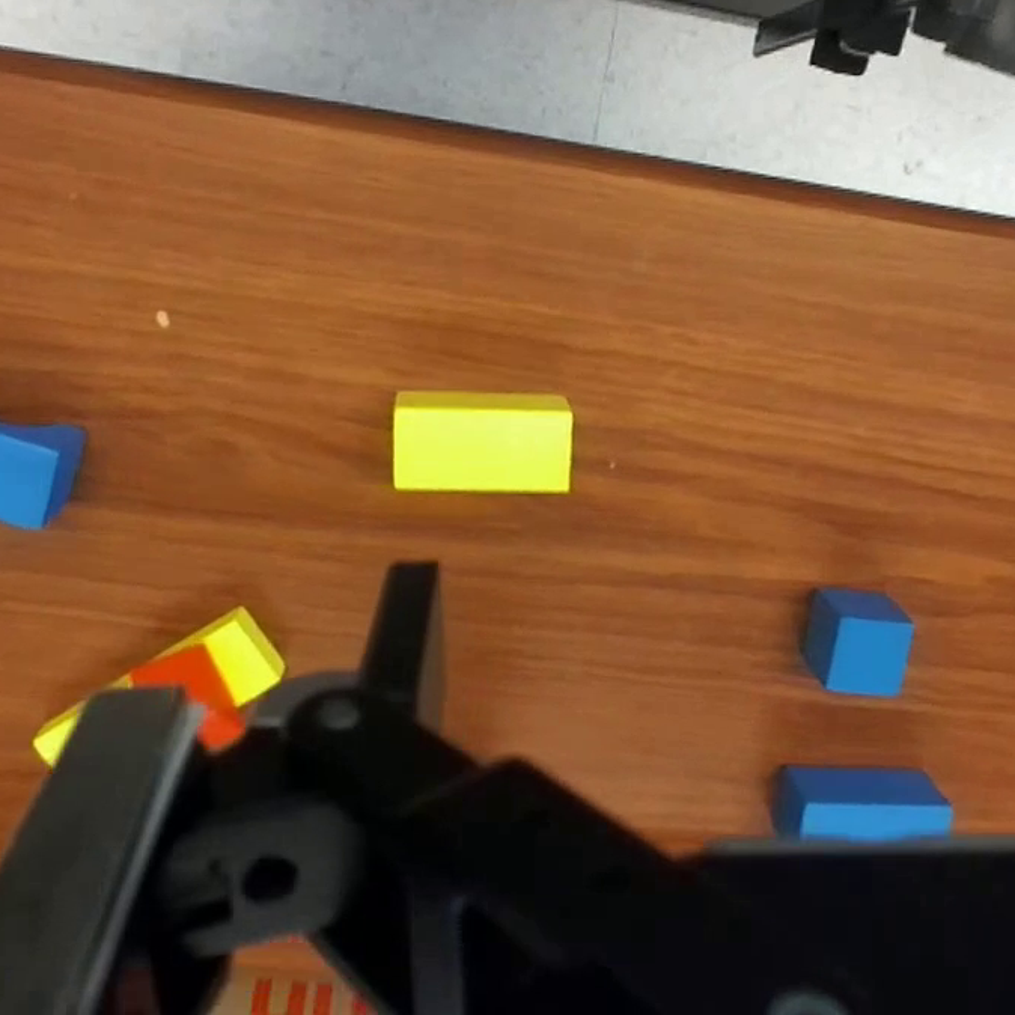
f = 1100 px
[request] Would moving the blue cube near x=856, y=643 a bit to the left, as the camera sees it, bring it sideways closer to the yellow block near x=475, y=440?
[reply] yes
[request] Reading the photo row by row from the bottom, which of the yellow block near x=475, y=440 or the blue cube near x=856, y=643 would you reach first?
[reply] the blue cube
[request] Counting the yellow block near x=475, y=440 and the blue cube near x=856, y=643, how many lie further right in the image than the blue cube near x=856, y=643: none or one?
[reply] none
